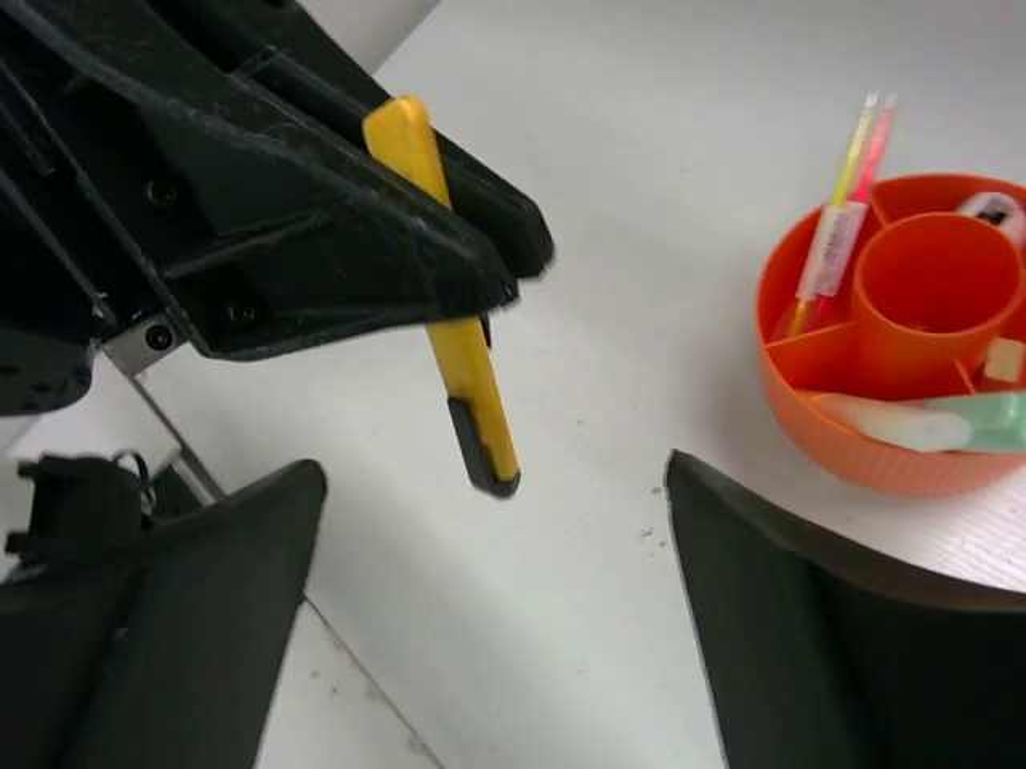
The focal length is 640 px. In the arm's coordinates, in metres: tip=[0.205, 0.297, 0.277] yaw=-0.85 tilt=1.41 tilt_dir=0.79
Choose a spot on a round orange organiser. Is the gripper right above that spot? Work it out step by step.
Round orange organiser: at (834, 417)
Where the gripper would land: (494, 471)
Error right in the image ≈ 0.097 m
Error up in the image ≈ 0.073 m
Image right, in the arm's axes = (cos(yaw), sin(yaw)) = (cos(-0.85), sin(-0.85)) = (0.660, -0.751)
Image up, in the arm's axes = (-sin(yaw), cos(yaw)) = (0.751, 0.660)
Move = error right × image right + error up × image up = 0.097 × (0.660, -0.751) + 0.073 × (0.751, 0.660) = (0.119, -0.025) m
Target = tip + move = (0.205, 0.297) + (0.119, -0.025) = (0.324, 0.272) m
Distance to move = √(0.119² + (-0.025)²) = 0.122 m
Lined up (within 0.02 m)? 0.122 ≥ 0.02, so no
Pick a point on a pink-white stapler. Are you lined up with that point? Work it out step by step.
Pink-white stapler: at (991, 209)
Where the gripper would land: (494, 471)
Error right in the image ≈ 0.187 m
Error up in the image ≈ 0.163 m
Image right, in the arm's axes = (cos(yaw), sin(yaw)) = (cos(-0.85), sin(-0.85)) = (0.660, -0.751)
Image up, in the arm's axes = (-sin(yaw), cos(yaw)) = (0.751, 0.660)
Move = error right × image right + error up × image up = 0.187 × (0.660, -0.751) + 0.163 × (0.751, 0.660) = (0.246, -0.033) m
Target = tip + move = (0.205, 0.297) + (0.246, -0.033) = (0.451, 0.264) m
Distance to move = √(0.246² + (-0.033)²) = 0.248 m
Lined up (within 0.02 m)? 0.248 ≥ 0.02, so no
